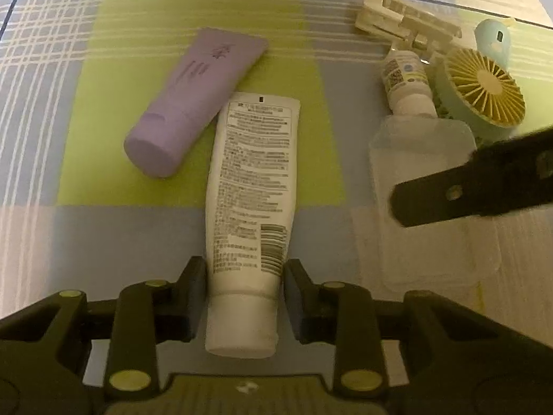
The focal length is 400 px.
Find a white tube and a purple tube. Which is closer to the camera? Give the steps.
White tube: at (249, 201), depth ~ 16.8 cm
Purple tube: at (194, 95), depth ~ 19.5 cm
Compare the depths: 16.8 < 19.5
Answer: white tube
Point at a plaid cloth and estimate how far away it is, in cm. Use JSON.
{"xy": [8, 132], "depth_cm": 19.7}
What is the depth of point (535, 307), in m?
0.178
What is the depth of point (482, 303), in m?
0.179
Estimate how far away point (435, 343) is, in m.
0.068
